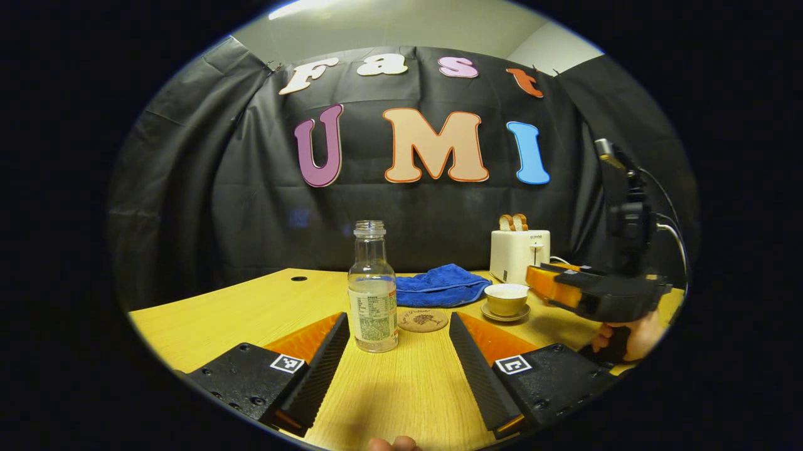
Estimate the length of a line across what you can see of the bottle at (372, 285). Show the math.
Physical size ~ 6.1 cm
Edges: (348, 287), (395, 285)
Size in pixels = sqrt((395 - 348)**2 + (287 - 285)**2) = 47 px
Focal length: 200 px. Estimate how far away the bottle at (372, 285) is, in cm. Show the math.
Distance = focal length * physical size / size in pixels = 200 * 6.1 / 47 = 26.0 cm
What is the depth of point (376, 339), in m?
0.244
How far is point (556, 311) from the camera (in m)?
0.293
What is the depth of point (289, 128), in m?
0.707
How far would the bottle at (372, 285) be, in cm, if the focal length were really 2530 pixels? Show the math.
Distance = focal length * physical size / size in pixels = 2530 * 6.1 / 47 = 328.4 cm
